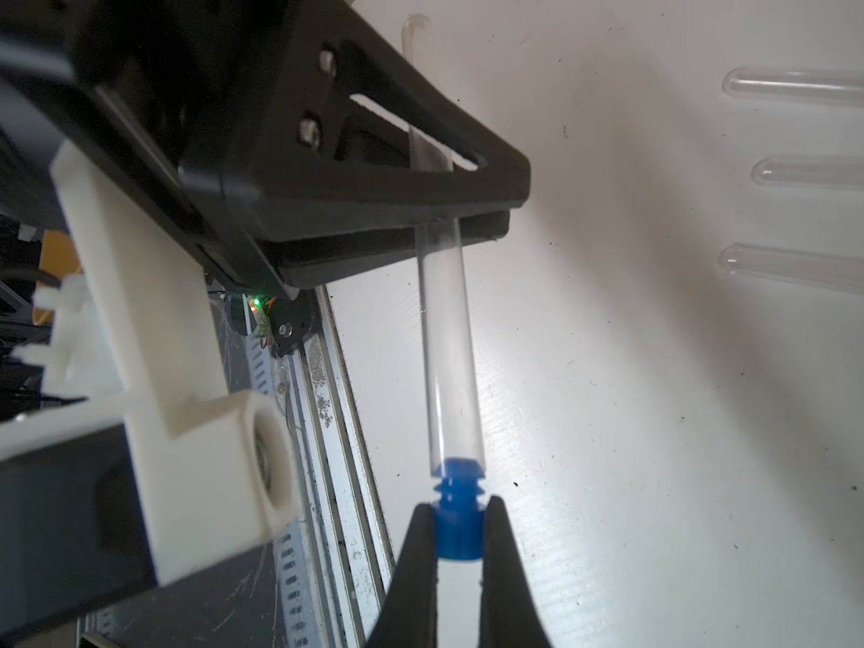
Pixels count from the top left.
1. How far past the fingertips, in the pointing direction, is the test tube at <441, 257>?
4.2 cm
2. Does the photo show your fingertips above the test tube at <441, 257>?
no
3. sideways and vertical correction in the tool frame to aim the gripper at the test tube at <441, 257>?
0.3 cm to the left and 5.4 cm up
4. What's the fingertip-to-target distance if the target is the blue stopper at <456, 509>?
1.0 cm
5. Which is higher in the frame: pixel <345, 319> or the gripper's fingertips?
pixel <345, 319>
